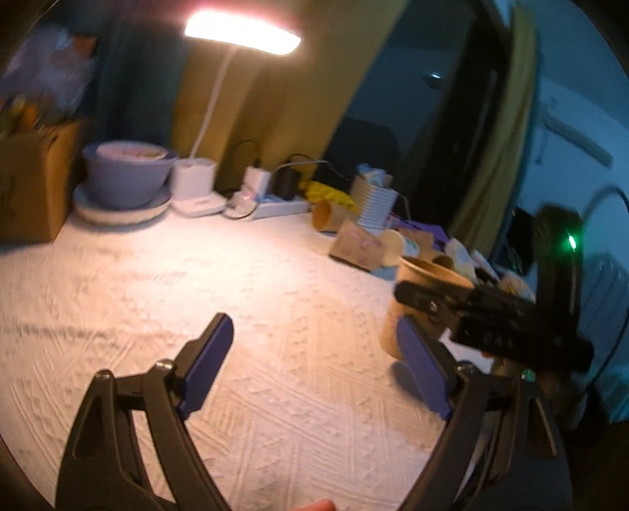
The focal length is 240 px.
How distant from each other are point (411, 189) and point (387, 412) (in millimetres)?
1203

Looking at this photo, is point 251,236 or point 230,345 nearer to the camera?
point 230,345

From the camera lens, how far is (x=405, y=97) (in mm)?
948

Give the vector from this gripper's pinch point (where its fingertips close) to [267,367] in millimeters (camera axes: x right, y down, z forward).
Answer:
(-38, 58, 50)

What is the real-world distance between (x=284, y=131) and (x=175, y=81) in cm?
24.8

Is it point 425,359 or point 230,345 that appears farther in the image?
point 230,345

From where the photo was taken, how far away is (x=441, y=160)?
3.460ft

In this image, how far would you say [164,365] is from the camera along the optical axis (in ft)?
0.234

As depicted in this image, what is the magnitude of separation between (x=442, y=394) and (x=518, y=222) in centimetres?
208.5

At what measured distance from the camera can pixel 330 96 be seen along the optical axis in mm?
437

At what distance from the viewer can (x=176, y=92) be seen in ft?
0.932

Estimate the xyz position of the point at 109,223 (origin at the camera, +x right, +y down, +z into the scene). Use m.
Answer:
(-0.266, -0.041, 0.229)

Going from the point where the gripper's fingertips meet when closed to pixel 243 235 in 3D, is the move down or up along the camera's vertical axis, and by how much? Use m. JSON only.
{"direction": "up", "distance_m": 0.065}

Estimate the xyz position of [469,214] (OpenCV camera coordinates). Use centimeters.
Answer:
(79.2, -20.8, 103.5)

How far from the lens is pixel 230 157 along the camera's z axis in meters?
0.432

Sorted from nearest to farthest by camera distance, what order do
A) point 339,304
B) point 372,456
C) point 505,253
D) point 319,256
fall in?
point 372,456
point 339,304
point 319,256
point 505,253

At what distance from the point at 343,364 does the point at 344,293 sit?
125 millimetres

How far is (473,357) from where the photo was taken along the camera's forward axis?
279 mm

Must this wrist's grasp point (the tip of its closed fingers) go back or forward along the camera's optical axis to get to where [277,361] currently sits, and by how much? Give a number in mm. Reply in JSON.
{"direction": "forward", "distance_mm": 60}

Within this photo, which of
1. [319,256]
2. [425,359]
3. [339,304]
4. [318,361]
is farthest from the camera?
[319,256]

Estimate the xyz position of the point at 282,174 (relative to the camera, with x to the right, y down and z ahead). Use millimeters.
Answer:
(-66, -170, 491)

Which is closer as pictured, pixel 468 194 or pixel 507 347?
pixel 507 347

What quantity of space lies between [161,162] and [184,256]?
0.138m

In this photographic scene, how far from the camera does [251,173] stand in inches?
17.08

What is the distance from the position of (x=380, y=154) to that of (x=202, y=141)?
2.827ft

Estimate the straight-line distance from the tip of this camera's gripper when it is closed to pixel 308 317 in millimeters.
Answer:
130

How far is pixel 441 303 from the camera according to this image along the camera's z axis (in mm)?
148
